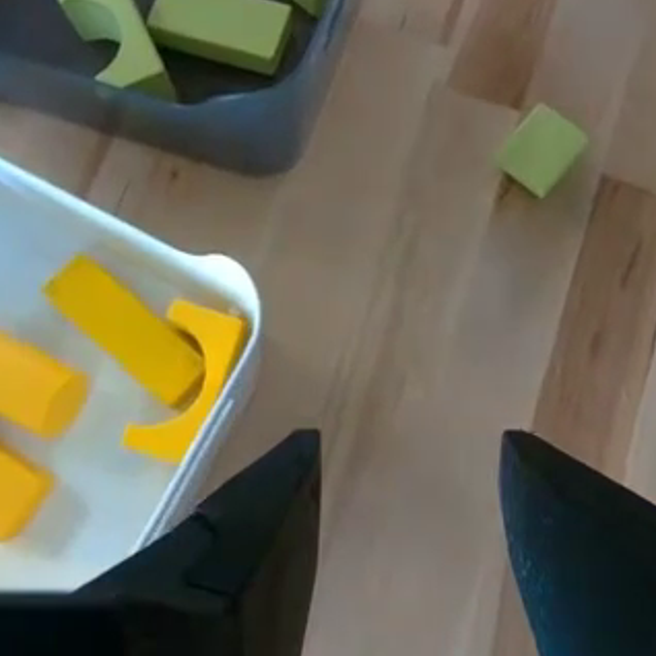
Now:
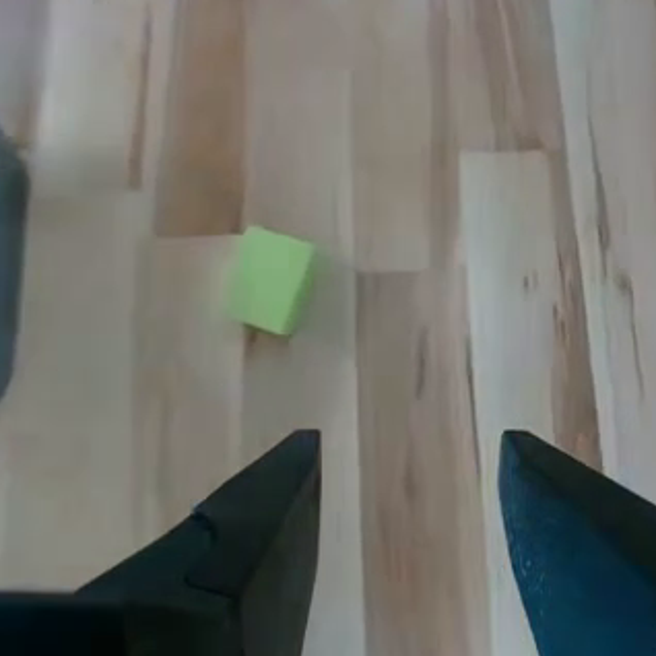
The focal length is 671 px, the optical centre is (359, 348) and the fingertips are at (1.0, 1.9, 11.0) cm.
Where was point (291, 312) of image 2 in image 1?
[555, 182]
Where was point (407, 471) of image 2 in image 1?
[595, 337]
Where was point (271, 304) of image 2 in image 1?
[542, 170]
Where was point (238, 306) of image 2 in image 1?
[513, 162]
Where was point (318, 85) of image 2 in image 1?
[621, 14]
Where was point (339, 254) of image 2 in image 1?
[594, 153]
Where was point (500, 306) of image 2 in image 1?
out of view
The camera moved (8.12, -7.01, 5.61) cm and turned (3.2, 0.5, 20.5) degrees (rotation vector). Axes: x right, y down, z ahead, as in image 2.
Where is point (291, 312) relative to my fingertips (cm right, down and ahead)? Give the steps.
Same point in image 1: (555, 182)
Lens distortion: small
With the camera's turn undone = (555, 182) rotated by (-3.2, -0.5, -20.5) degrees = (483, 165)
Disparity in x = 483 - 291 = 192 px
Pixels from centre = 483 - 359 = 124 px
Depth = (focal length * move right - pixels from centre * move ahead) / disparity = (671 * 8.12 - 124 * 5.61) / 192 = (5448.52 - 695.64) / 192 = 4752.88 / 192 = 24.8 cm
Right of the camera = (x - centre x) * depth / focal length = (291 - 359) * 24.8 / 671 = -2.5 cm
Down from the camera = (y - centre y) * depth / focal length = (312 - 348) * 24.8 / 671 = -1.3 cm
From the fingertips = (right, down, depth) - fingertips = (-2.5, -1.3, 24.8) - (1.0, 1.9, 11.0) = (-3.5, -3.2, 13.8) cm
Would closing now pinch that exact spot? no
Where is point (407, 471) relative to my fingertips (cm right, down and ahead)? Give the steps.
Same point in image 1: (595, 337)
Lens distortion: small
With the camera's turn undone = (595, 337) rotated by (-3.2, -0.5, -20.5) degrees = (576, 293)
Disparity in y = 293 - 471 = -178 px
Pixels from centre = 293 - 348 = -55 px
Depth = (focal length * move down - pixels from centre * move ahead) / disparity = (671 * (-7.01) - (-55) * 5.61) / (-178) = (-4703.71 - (-308.55)) / (-178) = -4395.16 / (-178) = 24.7 cm
Right of the camera = (x - centre x) * depth / focal length = (407 - 359) * 24.7 / 671 = 1.8 cm
Down from the camera = (y - centre y) * depth / focal length = (471 - 348) * 24.7 / 671 = 4.5 cm
From the fingertips = (right, down, depth) - fingertips = (1.8, 4.5, 24.7) - (1.0, 1.9, 11.0) = (0.8, 2.6, 13.7) cm
Would closing now pinch that exact spot? no
